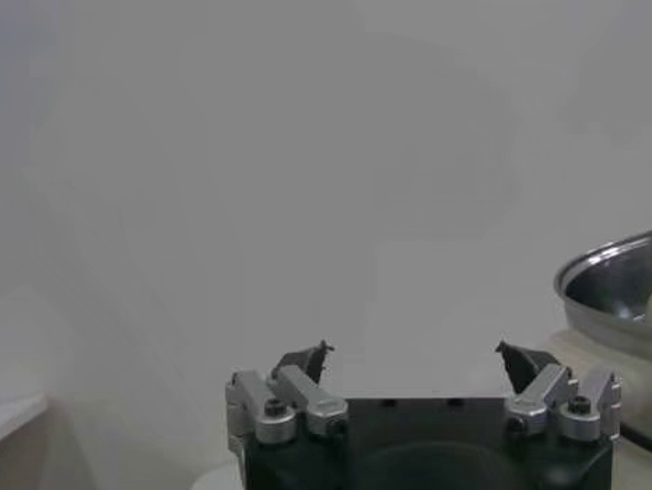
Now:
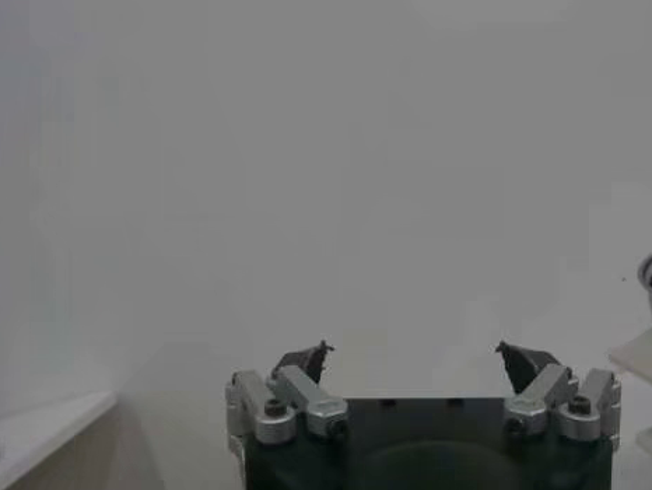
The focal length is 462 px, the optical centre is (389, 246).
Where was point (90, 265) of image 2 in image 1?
[21, 263]
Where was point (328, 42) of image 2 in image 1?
[273, 43]
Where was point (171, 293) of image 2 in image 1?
[109, 293]
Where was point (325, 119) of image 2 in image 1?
[270, 120]
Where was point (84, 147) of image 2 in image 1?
[16, 141]
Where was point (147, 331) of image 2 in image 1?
[83, 332]
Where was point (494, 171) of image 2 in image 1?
[438, 176]
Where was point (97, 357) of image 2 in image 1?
[28, 360]
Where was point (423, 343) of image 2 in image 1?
[367, 346]
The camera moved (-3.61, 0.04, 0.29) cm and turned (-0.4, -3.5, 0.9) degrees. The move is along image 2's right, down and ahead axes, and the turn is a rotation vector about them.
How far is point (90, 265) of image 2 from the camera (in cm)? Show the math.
Match in image 1: (21, 263)
Lens distortion: small
With the camera's turn undone = (21, 263) rotated by (0.4, 3.5, -0.9) degrees = (65, 264)
Shift in x = 65 - 90 = -25 px
Pixels from centre = 65 - 389 = -324 px
Depth = (focal length × move right - pixels from centre × move ahead) / shift = (462 × (-3.61) - (-324) × 0.29) / (-25) = (-1667.82 - (-93.96)) / (-25) = -1573.86 / (-25) = 63.0 cm
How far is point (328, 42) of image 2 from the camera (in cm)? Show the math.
Match in image 1: (273, 43)
Lens distortion: small
With the camera's turn undone = (273, 43) rotated by (0.4, 3.5, -0.9) degrees = (299, 44)
Shift in x = 299 - 328 = -29 px
Pixels from centre = 299 - 389 = -90 px
Depth = (focal length × move right - pixels from centre × move ahead) / shift = (462 × (-3.61) - (-90) × 0.29) / (-29) = (-1667.82 - (-26.1)) / (-29) = -1641.72 / (-29) = 56.6 cm
